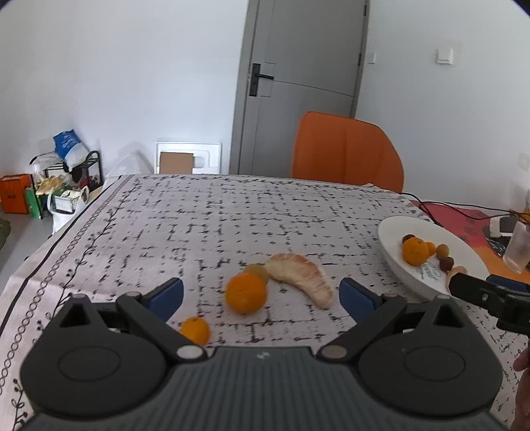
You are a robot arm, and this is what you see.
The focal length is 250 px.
I'm wondering how far the white plate at (424, 229) is from the peeled segment at (291, 268). -> 26.8 centimetres
How wide must the gripper open to fit around the small orange at (245, 292)? -> 3.8 centimetres
I need to know which is nearer the camera, the peeled segment at (291, 268) or the small orange at (245, 292). -> the small orange
